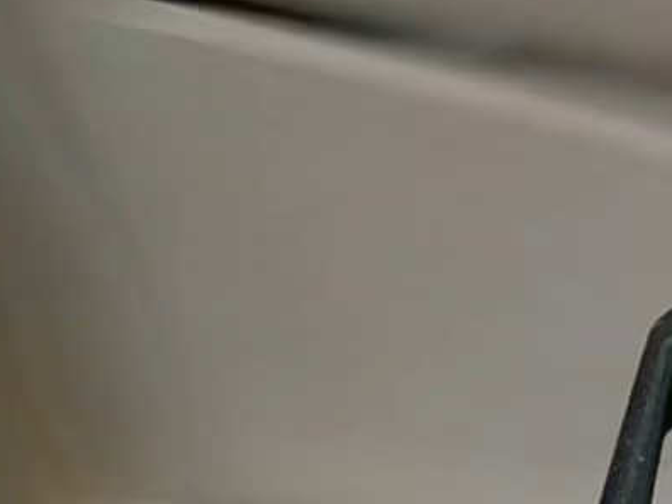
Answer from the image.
Pixel (380, 119) appears at a camera distance of 52 cm.
The estimated depth of pixel (280, 252) from the camera is 64 cm.
In the comparison between pixel (435, 24) and pixel (109, 155), the closer to the camera is pixel (435, 24).
The depth of pixel (267, 218) is 61 cm.
Pixel (608, 155) lies at roughly 50 cm from the camera.
The estimated depth of pixel (365, 498) from the camera is 85 cm.
